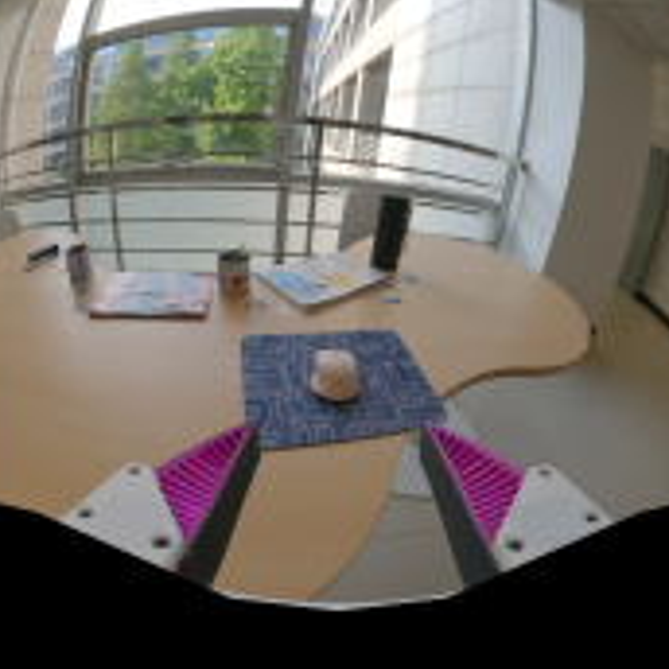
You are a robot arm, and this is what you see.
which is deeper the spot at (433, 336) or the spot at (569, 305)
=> The spot at (569, 305)
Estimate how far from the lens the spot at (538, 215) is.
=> 179 centimeters
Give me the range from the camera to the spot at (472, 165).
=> 195 centimeters
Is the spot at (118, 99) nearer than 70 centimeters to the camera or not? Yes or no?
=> No
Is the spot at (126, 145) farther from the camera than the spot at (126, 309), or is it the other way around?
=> The spot at (126, 145)
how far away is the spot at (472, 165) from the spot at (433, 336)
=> 184 centimeters
